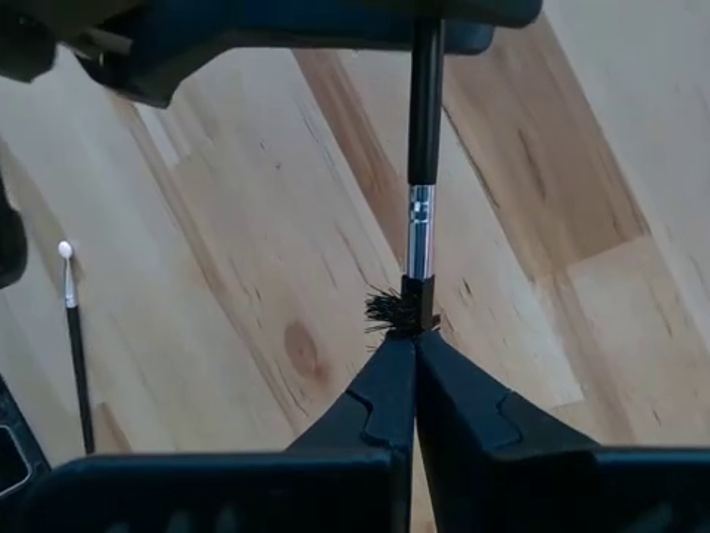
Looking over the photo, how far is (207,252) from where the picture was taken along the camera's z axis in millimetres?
242

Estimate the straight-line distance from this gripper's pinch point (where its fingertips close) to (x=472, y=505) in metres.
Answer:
0.047

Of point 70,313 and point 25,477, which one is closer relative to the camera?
point 70,313

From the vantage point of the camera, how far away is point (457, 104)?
0.570 feet

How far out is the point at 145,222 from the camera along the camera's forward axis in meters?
0.256

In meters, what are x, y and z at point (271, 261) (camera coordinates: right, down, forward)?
(-0.039, -0.002, 0.226)

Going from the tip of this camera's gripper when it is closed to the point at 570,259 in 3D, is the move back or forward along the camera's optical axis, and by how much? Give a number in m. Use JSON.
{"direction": "forward", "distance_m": 0.060}

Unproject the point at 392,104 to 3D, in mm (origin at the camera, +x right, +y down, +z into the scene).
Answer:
(15, -62, 184)

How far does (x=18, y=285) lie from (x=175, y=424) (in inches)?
5.67

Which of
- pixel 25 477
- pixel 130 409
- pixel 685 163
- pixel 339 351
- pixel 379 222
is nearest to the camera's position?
pixel 685 163

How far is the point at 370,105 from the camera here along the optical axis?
18.8 cm

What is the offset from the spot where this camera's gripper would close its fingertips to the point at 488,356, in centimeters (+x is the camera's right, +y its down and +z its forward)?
(3.9, 1.7, 8.1)

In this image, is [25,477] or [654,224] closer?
[654,224]

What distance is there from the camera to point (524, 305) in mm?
179

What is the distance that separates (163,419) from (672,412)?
0.849 ft

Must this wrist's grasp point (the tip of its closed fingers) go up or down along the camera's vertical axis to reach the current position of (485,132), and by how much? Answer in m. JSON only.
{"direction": "up", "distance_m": 0.067}

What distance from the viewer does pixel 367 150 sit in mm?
193

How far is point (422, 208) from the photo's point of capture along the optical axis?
0.102m

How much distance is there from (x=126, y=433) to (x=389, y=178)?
0.238 m

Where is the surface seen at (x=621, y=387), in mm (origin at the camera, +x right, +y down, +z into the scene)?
(97, 44, 170)

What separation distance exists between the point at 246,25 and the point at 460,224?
0.110 metres

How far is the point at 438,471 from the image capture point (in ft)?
0.263

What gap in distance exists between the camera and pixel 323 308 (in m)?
0.219

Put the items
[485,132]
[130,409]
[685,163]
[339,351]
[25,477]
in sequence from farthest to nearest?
[25,477], [130,409], [339,351], [485,132], [685,163]

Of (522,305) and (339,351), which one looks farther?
(339,351)

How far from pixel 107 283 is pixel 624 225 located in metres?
0.265

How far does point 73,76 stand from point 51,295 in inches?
5.32
